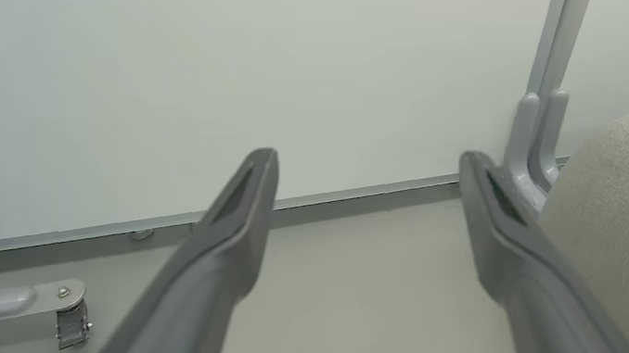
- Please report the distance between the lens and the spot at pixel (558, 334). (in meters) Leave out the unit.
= 0.072
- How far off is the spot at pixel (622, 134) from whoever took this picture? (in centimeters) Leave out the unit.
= 51.3
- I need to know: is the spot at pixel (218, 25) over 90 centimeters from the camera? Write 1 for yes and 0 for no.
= 0
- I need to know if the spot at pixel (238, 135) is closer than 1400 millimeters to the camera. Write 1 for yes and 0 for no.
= 1
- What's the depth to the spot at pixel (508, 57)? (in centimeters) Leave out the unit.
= 75.7
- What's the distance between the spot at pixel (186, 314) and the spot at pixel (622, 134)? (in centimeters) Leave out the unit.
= 59.4
